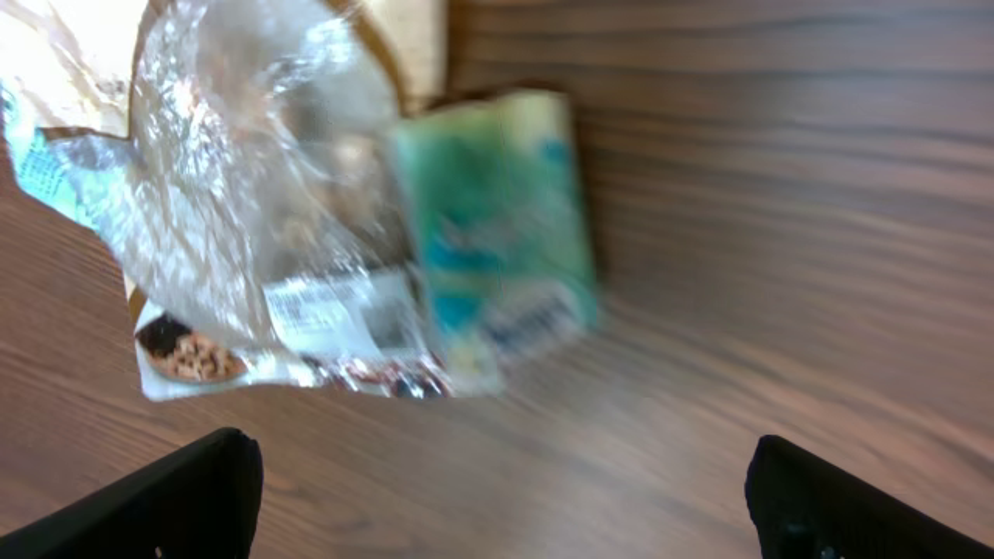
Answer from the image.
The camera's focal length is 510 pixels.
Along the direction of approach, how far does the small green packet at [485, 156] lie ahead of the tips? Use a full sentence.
Projected onto the approach axis, the distance from the fingertips to the small green packet at [485, 156] comes to 6.8 centimetres.
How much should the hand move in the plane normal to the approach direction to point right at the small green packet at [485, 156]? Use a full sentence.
The sideways and vertical offset from the gripper's axis to the small green packet at [485, 156] is 0.3 centimetres left and 4.2 centimetres up.
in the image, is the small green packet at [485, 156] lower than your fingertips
No.
